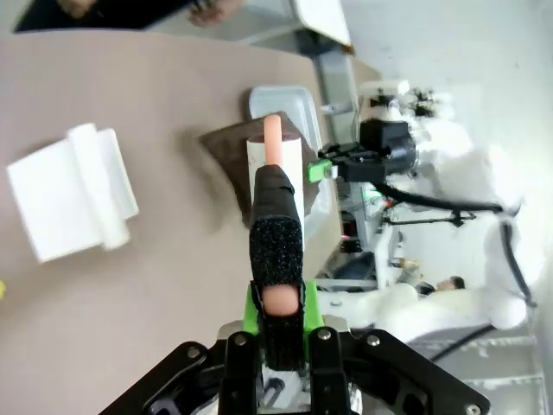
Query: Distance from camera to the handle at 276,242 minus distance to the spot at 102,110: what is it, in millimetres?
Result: -213 mm
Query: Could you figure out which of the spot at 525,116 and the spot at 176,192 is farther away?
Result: the spot at 525,116
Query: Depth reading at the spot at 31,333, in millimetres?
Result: 230 mm
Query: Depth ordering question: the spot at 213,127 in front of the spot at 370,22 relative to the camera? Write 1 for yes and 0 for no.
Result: 1
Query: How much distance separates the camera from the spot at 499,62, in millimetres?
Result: 2778 mm
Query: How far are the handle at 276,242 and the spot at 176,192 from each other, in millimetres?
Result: 362 mm
